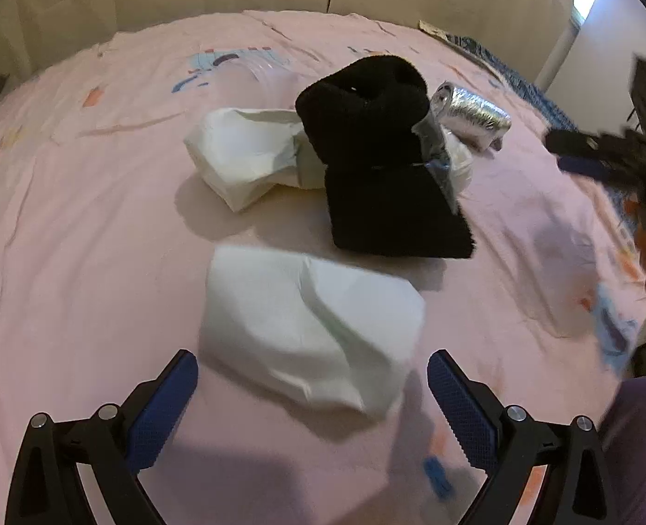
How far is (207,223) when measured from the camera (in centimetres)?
14.4

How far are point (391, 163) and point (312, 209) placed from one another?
0.206 ft

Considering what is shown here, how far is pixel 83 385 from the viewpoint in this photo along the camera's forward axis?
0.087 m

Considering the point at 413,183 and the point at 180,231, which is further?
the point at 180,231

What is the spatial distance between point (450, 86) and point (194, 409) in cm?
30.9

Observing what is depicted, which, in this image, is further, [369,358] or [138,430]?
[369,358]

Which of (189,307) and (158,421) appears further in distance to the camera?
(189,307)

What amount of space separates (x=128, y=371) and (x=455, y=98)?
0.305 m

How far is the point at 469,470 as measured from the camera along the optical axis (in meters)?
0.094

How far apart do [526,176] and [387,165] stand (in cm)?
25.2

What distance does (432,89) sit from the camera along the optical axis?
0.315 m

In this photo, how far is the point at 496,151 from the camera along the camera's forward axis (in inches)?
10.13

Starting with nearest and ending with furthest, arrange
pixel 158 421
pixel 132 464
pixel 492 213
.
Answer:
1. pixel 132 464
2. pixel 158 421
3. pixel 492 213

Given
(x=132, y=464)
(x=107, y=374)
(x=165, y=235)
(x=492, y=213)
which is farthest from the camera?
(x=492, y=213)

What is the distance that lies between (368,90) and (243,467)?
15.9cm

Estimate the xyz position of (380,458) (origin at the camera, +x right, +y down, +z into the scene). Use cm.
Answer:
(2.5, 8.1, 9.7)

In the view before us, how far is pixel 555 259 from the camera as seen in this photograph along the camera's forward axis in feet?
0.601

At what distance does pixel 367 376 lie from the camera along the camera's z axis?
0.278ft

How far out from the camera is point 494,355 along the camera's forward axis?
0.426 ft

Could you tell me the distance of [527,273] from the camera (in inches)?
6.52

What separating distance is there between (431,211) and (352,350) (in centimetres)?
7.2

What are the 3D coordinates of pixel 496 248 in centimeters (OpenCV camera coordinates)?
(12.0, -1.0, 17.1)

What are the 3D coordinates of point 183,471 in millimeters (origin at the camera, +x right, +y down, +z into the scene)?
(-55, 83, 81)
